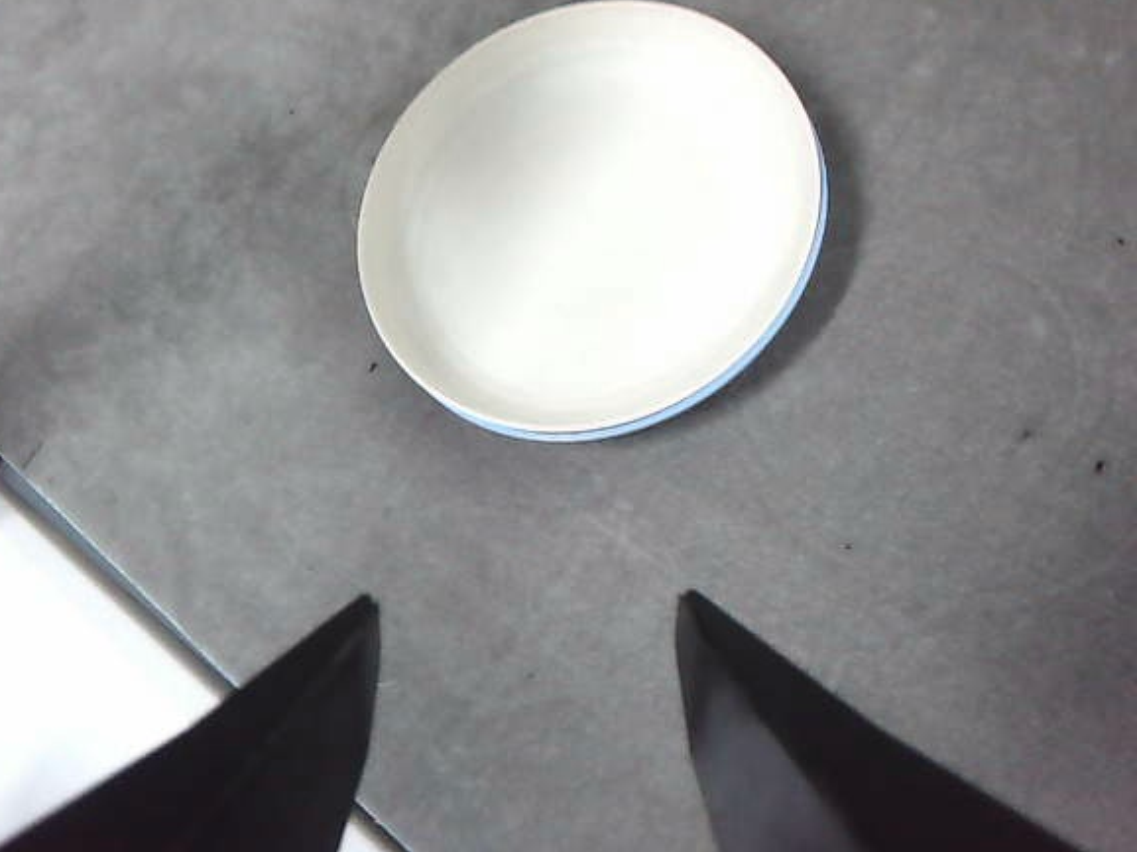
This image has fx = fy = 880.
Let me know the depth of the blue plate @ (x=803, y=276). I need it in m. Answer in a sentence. In camera coordinates, the blue plate @ (x=803, y=276) has a depth of 0.34 m.
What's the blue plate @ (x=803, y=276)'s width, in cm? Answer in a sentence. The blue plate @ (x=803, y=276) is roughly 20 cm across.
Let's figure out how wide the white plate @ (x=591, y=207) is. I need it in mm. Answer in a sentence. The real width of the white plate @ (x=591, y=207) is roughly 199 mm.
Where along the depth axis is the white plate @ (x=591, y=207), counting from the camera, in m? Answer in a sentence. The range from the camera to the white plate @ (x=591, y=207) is 0.41 m.
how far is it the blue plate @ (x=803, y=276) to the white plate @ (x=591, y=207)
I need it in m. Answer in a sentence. The direct distance between the blue plate @ (x=803, y=276) and the white plate @ (x=591, y=207) works out to 0.11 m.
